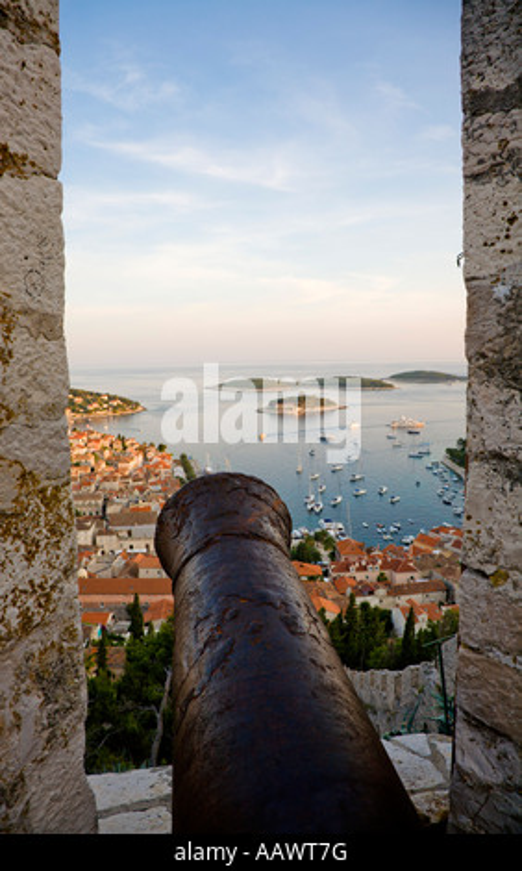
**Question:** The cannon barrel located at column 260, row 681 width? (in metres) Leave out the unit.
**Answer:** 0.39

